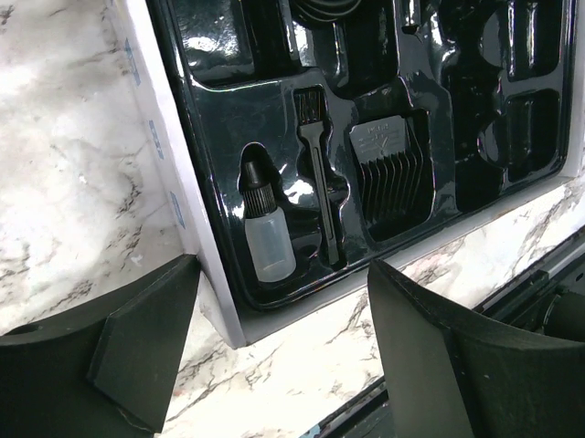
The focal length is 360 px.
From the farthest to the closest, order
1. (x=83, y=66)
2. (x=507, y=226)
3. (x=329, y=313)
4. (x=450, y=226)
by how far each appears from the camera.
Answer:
(x=507, y=226) > (x=329, y=313) > (x=450, y=226) > (x=83, y=66)

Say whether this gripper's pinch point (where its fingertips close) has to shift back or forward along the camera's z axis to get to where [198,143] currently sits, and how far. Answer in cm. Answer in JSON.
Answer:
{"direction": "back", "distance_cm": 1.8}

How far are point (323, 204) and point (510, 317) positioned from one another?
30.8 centimetres

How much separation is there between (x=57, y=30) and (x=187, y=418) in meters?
0.210

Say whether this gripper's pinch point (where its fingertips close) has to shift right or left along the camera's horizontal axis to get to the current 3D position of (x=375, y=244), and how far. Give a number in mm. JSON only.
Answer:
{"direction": "right", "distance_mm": 46}

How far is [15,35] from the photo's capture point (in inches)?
5.53

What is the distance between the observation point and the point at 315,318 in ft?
0.800

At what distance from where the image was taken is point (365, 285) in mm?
178

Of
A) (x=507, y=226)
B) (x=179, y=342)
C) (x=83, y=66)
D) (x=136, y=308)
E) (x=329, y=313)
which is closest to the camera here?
(x=136, y=308)

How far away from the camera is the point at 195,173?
13.2 centimetres

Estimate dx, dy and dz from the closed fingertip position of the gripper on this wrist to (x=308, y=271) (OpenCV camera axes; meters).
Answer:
(0.013, 0.003, 0.013)

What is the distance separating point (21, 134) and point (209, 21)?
0.093 meters

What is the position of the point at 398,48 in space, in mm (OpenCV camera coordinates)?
(48, -80, 163)

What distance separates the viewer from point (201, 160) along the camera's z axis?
13.2 cm

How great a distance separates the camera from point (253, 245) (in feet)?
0.480

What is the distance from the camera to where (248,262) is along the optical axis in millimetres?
147

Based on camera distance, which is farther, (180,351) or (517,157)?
(517,157)

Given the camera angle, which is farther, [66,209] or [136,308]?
[66,209]

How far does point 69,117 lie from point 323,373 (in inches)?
8.69

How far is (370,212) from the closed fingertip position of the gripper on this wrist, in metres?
0.055

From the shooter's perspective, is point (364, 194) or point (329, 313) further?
point (329, 313)

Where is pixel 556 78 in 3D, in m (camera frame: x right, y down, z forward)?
(0.153, -0.085, 0.208)

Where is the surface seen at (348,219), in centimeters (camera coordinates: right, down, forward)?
(2.5, -0.2, 16.8)

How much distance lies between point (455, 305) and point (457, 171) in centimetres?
11.9

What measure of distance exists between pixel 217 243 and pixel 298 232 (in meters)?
0.037

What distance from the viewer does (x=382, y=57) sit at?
162mm

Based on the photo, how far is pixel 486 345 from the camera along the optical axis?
0.061 m
